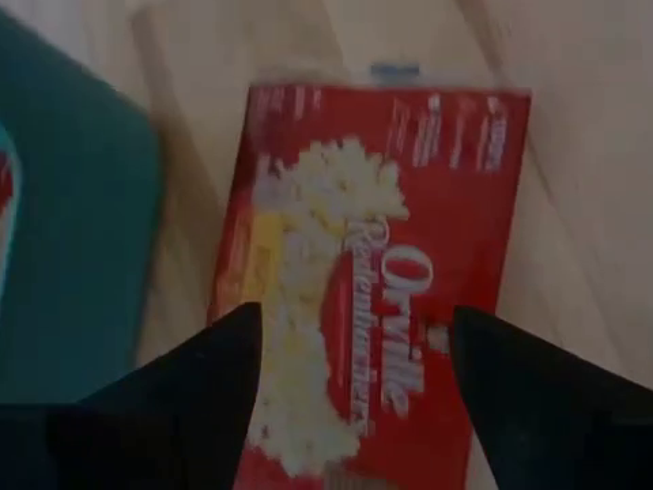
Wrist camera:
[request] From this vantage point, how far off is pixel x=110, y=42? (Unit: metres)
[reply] Around 0.213 metres
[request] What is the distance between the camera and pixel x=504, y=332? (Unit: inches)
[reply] Around 3.4 inches
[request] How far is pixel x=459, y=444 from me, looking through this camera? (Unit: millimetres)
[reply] Around 135 millimetres
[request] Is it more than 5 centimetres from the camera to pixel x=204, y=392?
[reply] Yes
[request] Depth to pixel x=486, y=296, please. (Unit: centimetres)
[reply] Around 13.6 centimetres
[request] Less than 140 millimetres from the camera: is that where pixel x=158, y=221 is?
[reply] No
